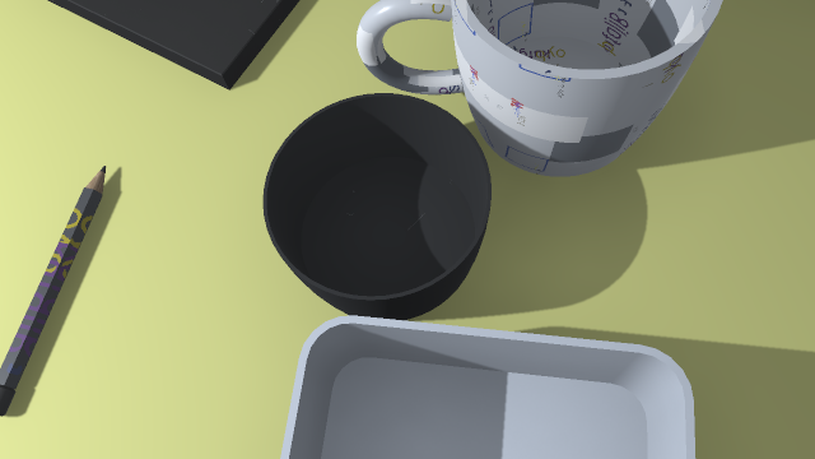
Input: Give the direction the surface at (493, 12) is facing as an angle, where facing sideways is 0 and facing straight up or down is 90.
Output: 8 degrees
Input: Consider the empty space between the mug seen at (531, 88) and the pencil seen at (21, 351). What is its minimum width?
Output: 12 cm
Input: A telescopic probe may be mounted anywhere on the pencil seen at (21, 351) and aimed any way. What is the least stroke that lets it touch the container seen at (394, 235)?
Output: 9 cm
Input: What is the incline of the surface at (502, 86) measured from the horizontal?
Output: 88 degrees
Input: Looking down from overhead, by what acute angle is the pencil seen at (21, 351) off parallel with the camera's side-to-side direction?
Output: 76 degrees
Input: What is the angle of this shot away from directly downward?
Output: 24 degrees
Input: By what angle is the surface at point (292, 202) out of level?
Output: 83 degrees
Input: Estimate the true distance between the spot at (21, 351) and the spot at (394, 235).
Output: 15 cm
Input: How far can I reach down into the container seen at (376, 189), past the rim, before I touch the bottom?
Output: 4 cm
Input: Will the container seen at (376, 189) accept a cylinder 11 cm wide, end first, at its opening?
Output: no
